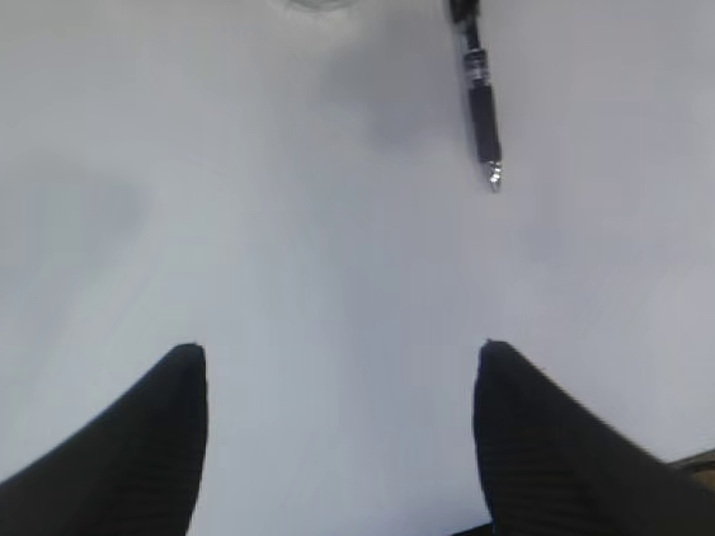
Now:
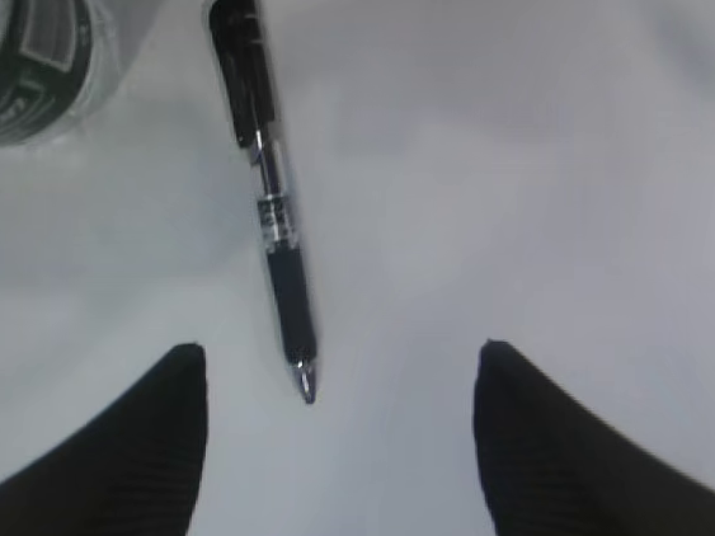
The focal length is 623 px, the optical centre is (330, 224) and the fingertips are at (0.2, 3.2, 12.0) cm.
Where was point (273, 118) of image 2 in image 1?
[477, 1]
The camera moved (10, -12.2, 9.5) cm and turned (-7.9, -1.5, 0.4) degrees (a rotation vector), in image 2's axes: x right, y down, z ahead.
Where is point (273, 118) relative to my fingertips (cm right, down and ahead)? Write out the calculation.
Match in image 1: (477, 1)
Lens distortion: small
Corrected for the turn = (477, 1) rotated by (7.9, 1.5, -0.4) degrees = (502, -105)
Disparity in x = 502 - 273 = 229 px
Pixels from centre = 502 - 330 = 172 px
Depth = (focal length × move right - pixels from centre × move ahead) / disparity = (623 × 10 - 172 × 9.5) / 229 = (6230 - 1634) / 229 = 4596 / 229 = 20.1 cm
Right of the camera = (x - centre x) × depth / focal length = (273 - 330) × 20.1 / 623 = -1.8 cm
Down from the camera = (y - centre y) × depth / focal length = (118 - 224) × 20.1 / 623 = -3.4 cm
Offset = (right, down, depth) - fingertips = (-1.8, -3.4, 20.1) - (0.2, 3.2, 12.0) = (-2.0, -6.6, 8.1) cm
Would the fingertips close on that exact spot? no
